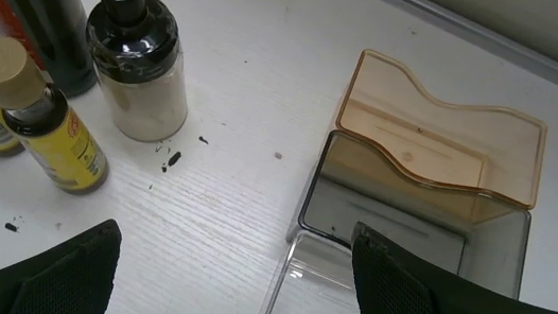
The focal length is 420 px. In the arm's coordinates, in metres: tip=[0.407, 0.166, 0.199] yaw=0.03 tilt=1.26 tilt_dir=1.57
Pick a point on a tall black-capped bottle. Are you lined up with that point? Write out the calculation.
Tall black-capped bottle: at (132, 30)
Spot straight below the gripper: (218, 293)
Error right in the image ≈ -0.062 m
Error up in the image ≈ 0.140 m
Image right, in the arm's axes = (cos(yaw), sin(yaw)) = (cos(0.03), sin(0.03)) = (1.000, 0.030)
Image up, in the arm's axes = (-sin(yaw), cos(yaw)) = (-0.030, 1.000)
Move = error right · image right + error up · image up = -0.062 · (1.000, 0.030) + 0.140 · (-0.030, 1.000) = (-0.066, 0.138) m
Goal = tip + move = (0.407, 0.166) + (-0.066, 0.138) = (0.341, 0.304) m
Distance to move = √((-0.066)² + 0.138²) = 0.153 m
Lined up (within 0.02 m)? 0.153 ≥ 0.02, so no
